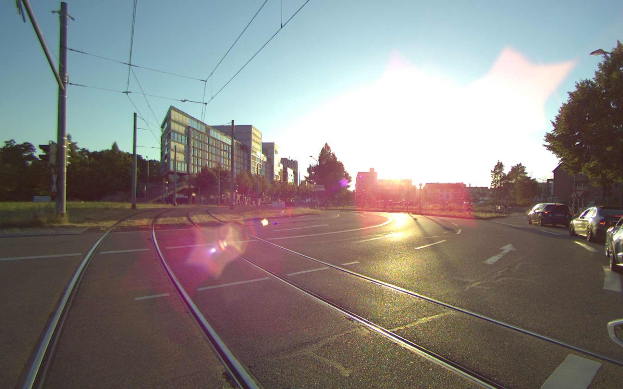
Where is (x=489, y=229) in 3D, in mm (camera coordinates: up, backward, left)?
(-1432, -14789, -8125)

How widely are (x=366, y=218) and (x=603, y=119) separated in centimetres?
1631

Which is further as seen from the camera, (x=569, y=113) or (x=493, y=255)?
(x=569, y=113)

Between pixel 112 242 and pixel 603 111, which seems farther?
pixel 603 111

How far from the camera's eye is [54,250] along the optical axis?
711 cm

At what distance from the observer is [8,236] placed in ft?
29.3

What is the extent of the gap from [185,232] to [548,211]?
75.2 ft

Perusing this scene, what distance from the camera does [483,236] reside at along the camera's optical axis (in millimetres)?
11541

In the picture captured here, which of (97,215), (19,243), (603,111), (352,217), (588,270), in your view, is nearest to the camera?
(588,270)

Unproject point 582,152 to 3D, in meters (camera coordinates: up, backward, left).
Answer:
(2.98, -22.45, -18.86)

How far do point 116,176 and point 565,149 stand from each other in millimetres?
71241

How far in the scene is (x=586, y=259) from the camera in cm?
755

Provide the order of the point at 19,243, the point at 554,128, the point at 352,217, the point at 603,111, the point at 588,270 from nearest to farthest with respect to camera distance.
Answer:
the point at 588,270 → the point at 19,243 → the point at 352,217 → the point at 603,111 → the point at 554,128

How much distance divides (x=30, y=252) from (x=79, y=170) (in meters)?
67.1

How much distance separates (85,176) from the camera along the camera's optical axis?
62.2 metres

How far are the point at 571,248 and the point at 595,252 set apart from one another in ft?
1.86

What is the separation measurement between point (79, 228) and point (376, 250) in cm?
1006

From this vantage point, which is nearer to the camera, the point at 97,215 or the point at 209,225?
the point at 209,225

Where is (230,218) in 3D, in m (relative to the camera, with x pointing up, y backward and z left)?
(-1.04, -16.29, 4.24)

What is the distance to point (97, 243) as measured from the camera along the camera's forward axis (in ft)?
26.7

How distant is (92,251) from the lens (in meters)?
7.31

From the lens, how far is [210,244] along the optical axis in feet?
27.3

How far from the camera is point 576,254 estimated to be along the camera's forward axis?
329 inches
